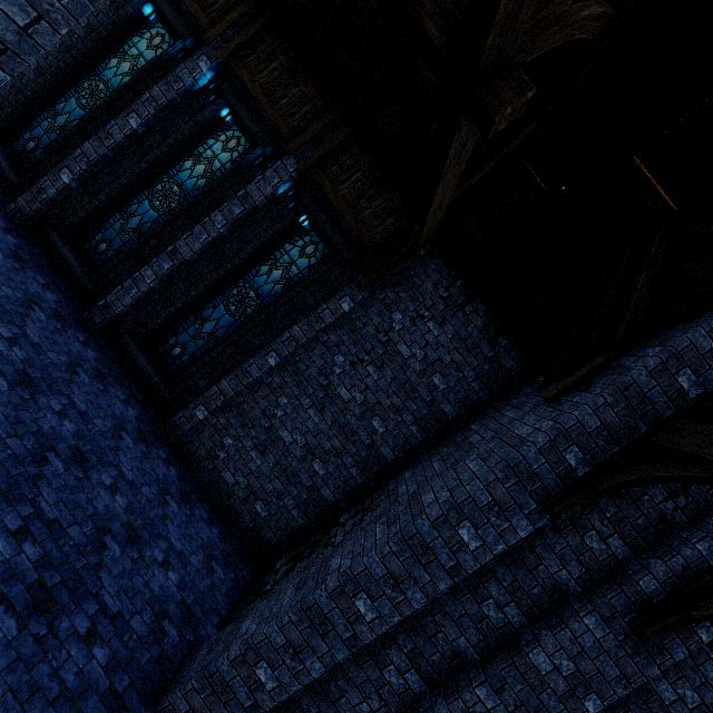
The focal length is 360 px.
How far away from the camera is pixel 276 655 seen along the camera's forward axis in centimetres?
428

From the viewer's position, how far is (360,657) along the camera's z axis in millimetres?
4500

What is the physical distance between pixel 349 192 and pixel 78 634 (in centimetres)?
810

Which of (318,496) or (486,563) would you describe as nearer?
(486,563)

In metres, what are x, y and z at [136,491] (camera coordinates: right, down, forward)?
(-3.83, 2.36, 6.21)

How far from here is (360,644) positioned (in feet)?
13.8

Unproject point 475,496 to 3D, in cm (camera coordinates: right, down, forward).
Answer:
(137, 161, 411)

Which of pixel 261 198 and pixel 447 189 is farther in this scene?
pixel 261 198

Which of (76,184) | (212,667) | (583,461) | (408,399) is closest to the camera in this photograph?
(583,461)

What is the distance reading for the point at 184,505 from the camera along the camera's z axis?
6.98 m

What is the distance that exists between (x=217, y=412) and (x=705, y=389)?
7.87 m

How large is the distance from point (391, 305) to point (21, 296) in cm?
712

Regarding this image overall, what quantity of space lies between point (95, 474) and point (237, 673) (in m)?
3.67

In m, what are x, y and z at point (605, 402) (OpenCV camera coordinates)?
(2.80, 0.52, 4.01)

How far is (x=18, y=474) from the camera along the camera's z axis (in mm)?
4758

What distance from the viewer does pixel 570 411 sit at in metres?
4.15

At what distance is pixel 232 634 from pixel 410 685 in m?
2.39

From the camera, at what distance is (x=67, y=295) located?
7.94 m

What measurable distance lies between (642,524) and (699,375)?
1.86 meters

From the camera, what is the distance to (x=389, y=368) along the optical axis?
7.45m

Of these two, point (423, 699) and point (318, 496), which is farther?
point (318, 496)

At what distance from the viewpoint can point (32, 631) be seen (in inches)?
153

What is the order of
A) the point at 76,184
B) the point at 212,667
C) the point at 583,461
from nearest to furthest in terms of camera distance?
the point at 583,461 < the point at 212,667 < the point at 76,184
